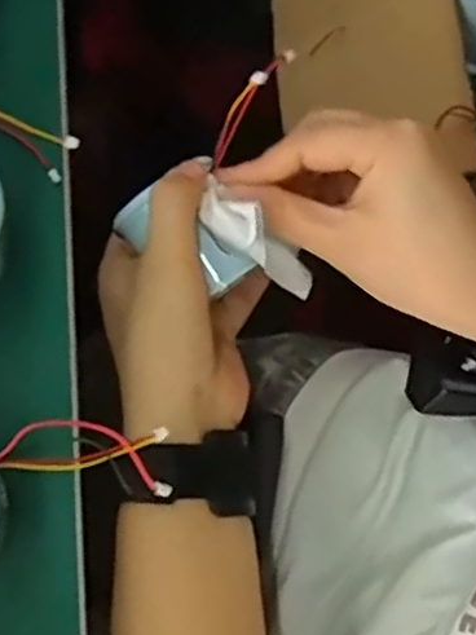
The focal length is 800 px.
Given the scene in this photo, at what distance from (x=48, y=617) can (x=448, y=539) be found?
18.9 cm

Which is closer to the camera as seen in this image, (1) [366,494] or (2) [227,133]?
(2) [227,133]

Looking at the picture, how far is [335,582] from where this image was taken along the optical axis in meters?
0.408

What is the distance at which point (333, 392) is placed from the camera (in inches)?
17.23

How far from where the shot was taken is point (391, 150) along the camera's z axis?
1.083 ft

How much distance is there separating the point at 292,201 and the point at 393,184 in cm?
4.2

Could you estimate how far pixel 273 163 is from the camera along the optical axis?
350 mm

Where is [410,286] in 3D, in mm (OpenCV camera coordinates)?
(71, -13, 342)

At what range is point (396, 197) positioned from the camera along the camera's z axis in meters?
0.333

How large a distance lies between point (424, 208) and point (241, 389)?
11.1 centimetres

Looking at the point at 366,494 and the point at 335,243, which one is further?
the point at 366,494

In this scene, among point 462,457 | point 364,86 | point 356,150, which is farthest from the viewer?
point 364,86

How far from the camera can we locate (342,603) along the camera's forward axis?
40.5 cm

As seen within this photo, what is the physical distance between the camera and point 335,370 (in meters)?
0.444

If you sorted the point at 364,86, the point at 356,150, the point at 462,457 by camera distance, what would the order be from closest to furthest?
the point at 356,150 → the point at 462,457 → the point at 364,86

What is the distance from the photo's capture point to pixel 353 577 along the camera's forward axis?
0.405 meters

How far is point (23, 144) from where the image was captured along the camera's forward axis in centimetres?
31.7

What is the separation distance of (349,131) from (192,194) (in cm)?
7.0

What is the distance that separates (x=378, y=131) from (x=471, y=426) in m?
0.156

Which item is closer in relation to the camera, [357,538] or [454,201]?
[454,201]

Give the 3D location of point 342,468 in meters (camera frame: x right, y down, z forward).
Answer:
(0.052, 0.077, 0.422)

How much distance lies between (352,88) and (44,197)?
20.6 centimetres

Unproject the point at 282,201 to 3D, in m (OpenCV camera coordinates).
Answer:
(0.019, -0.050, 0.345)
